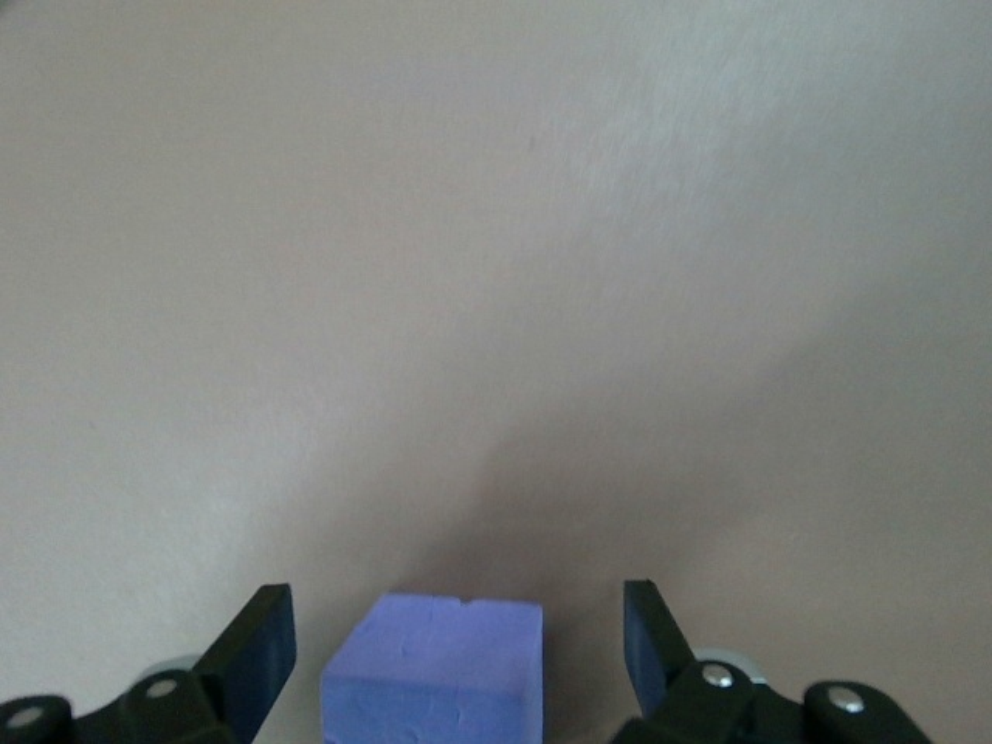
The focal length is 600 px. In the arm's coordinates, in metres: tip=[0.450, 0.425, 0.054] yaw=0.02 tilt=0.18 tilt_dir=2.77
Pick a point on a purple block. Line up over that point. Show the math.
Purple block: at (436, 670)
Where the gripper would land: (495, 528)
Error right in the image ≈ -0.010 m
Error up in the image ≈ -0.027 m
Image right, in the arm's axes = (cos(yaw), sin(yaw)) = (cos(0.02), sin(0.02)) = (1.000, 0.020)
Image up, in the arm's axes = (-sin(yaw), cos(yaw)) = (-0.020, 1.000)
Move = error right × image right + error up × image up = -0.010 × (1.000, 0.020) + (-0.027) × (-0.020, 1.000) = (-0.009, -0.027) m
Target = tip + move = (0.450, 0.425) + (-0.009, -0.027) = (0.441, 0.398) m
Length of the move = √((-0.009)² + (-0.027)²) = 0.028 m
Already lined up (within 0.02 m)? 0.028 ≥ 0.02, so no
